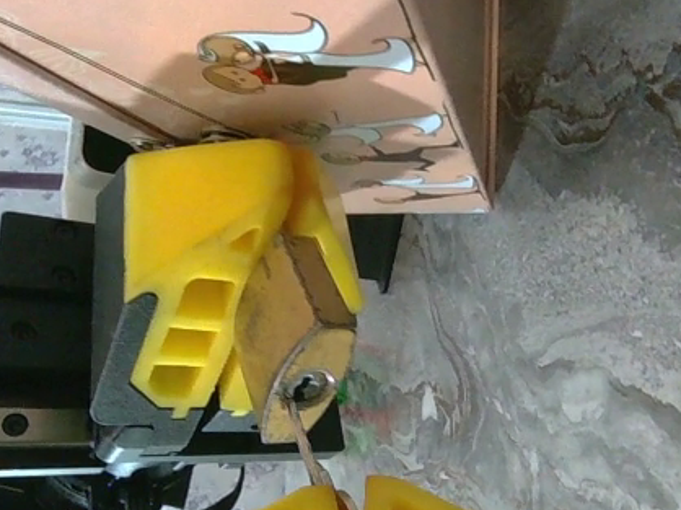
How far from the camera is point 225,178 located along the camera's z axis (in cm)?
12.6

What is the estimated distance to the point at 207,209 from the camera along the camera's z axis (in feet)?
0.408

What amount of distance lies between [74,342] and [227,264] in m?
0.073

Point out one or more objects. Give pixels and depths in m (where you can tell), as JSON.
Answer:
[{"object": "desk", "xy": [665, 310], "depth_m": 0.157}, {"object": "pink tin", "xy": [227, 0]}, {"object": "padlock", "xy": [302, 313], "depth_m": 0.113}]

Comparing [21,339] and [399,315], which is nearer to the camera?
[21,339]

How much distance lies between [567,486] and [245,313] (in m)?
0.124

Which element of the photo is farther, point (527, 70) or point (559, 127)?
point (527, 70)

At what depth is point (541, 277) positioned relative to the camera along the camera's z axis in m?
0.217

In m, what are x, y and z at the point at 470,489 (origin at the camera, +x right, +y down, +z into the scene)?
(0.054, 0.097, 0.259)

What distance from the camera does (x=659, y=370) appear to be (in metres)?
0.157

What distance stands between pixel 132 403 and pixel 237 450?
0.130ft

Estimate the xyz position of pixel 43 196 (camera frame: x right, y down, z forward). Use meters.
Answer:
(-0.408, -0.080, 0.872)

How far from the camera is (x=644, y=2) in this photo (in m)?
0.174

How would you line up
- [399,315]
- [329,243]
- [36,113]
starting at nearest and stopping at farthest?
[329,243]
[399,315]
[36,113]

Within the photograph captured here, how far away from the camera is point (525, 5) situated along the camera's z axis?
0.243m

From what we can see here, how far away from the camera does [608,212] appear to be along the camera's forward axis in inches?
7.18

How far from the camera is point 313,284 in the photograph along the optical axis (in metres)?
0.117

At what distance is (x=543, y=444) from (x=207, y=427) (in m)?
0.111
